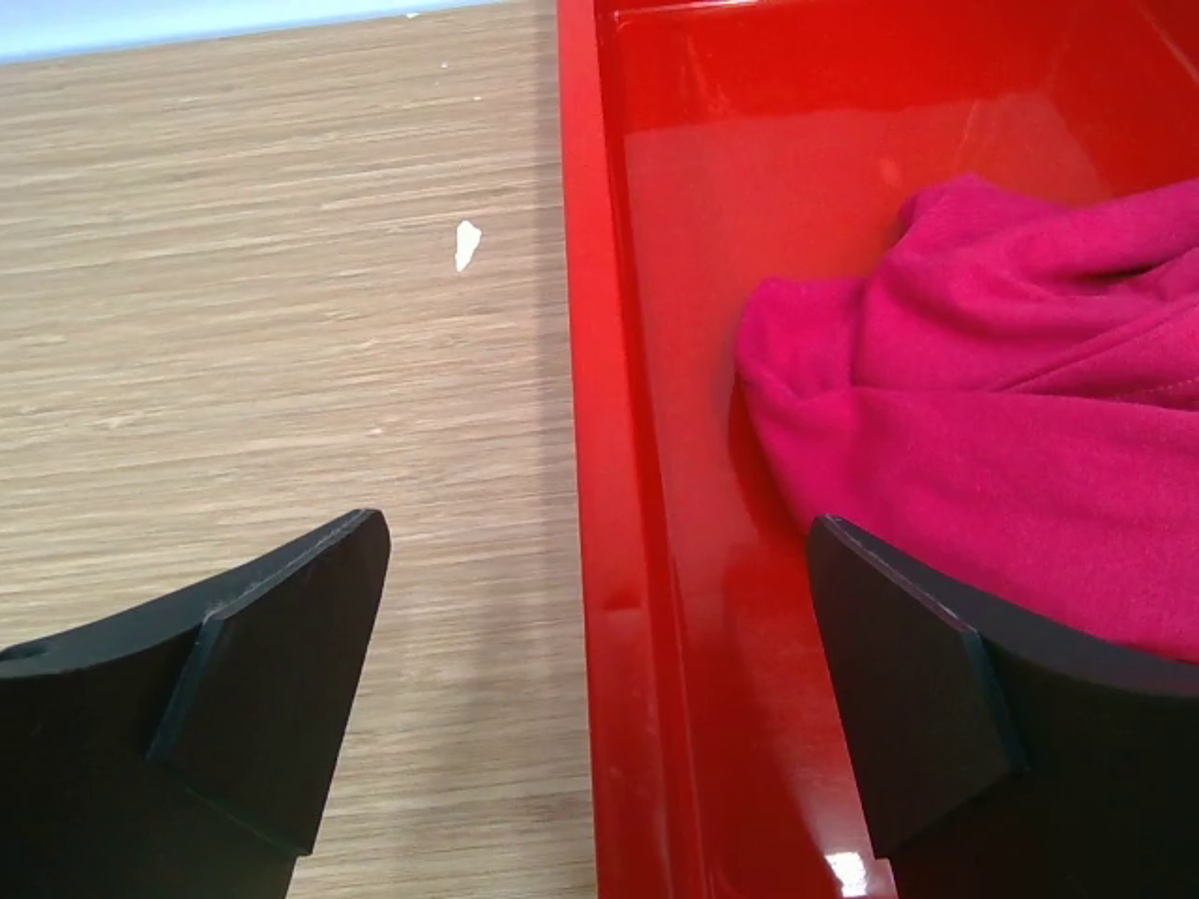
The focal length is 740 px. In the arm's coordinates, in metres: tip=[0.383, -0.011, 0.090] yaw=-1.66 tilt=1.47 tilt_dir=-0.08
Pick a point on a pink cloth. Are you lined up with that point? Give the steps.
Pink cloth: at (984, 401)
Where the gripper would land, going straight down: (594, 566)
Offset right in the picture ≈ 0.105 m
Offset up in the picture ≈ 0.057 m
Picture right, in the arm's axes = (cos(yaw), sin(yaw)) = (cos(-1.66), sin(-1.66)) = (-0.089, -0.996)
Picture up, in the arm's axes = (-sin(yaw), cos(yaw)) = (0.996, -0.089)
Move = offset right · picture right + offset up · picture up = 0.105 · (-0.089, -0.996) + 0.057 · (0.996, -0.089) = (0.047, -0.110) m
Goal = tip + move = (0.383, -0.011) + (0.047, -0.110) = (0.430, -0.121) m
Length of the move = √(0.047² + (-0.110)²) = 0.120 m
Lined up (within 0.02 m)? 0.120 ≥ 0.02, so no
